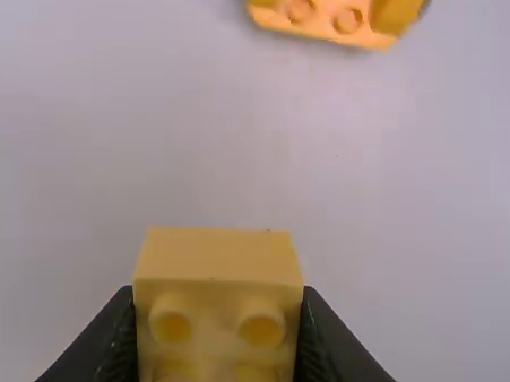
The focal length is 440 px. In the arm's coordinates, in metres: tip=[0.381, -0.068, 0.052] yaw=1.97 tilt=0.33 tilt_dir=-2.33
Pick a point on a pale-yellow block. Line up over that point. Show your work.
Pale-yellow block: pixel (218, 257)
Going straight down, the gripper lands at: (212, 312)
Gap right in the image: about 0.002 m
Gap up in the image: about 0.013 m
Image right, in the arm's axes = (cos(yaw), sin(yaw)) = (cos(1.97), sin(1.97)) = (-0.389, 0.921)
Image up, in the arm's axes = (-sin(yaw), cos(yaw)) = (-0.921, -0.389)
Move = gap right * image right + gap up * image up = 0.002 * (-0.389, 0.921) + 0.013 * (-0.921, -0.389) = (-0.013, -0.003) m
New position = tip + move = (0.381, -0.068) + (-0.013, -0.003) = (0.368, -0.071) m
Distance to move = sqrt((-0.013)^2 + (-0.003)^2) = 0.013 m
Already lined up (within 0.02 m)? 0.013 < 0.02, so yes
